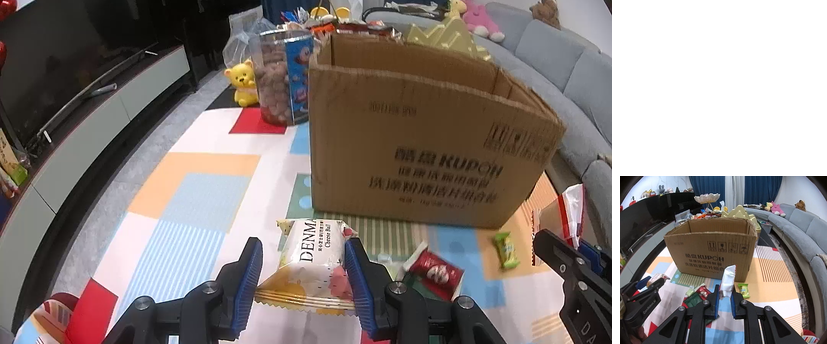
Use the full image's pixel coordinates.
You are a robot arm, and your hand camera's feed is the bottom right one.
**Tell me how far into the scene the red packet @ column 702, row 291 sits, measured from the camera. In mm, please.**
198

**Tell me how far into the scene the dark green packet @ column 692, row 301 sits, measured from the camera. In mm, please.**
184

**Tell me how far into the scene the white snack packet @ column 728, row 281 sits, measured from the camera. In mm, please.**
97

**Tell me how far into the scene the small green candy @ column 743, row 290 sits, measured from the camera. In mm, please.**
199

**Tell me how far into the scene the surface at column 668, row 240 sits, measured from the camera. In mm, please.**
170

